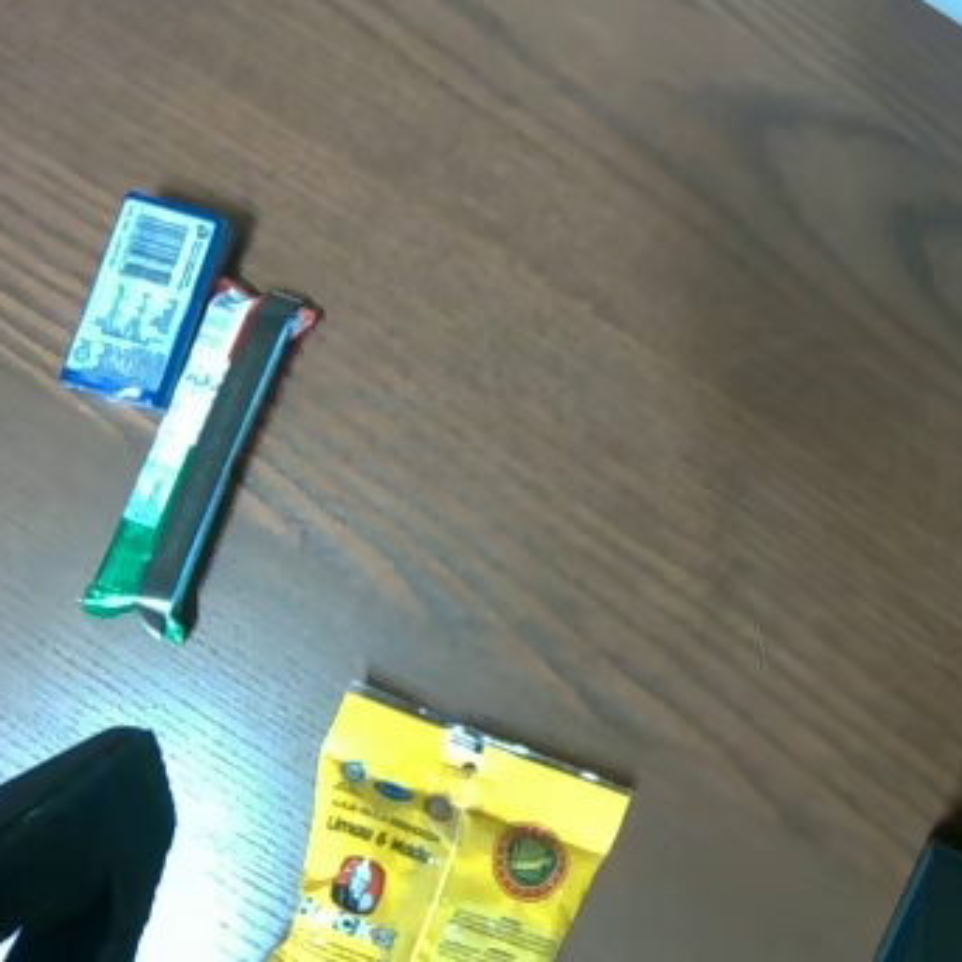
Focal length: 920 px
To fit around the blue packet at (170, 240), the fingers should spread 41 millimetres.
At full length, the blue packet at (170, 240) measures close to 79 millimetres.
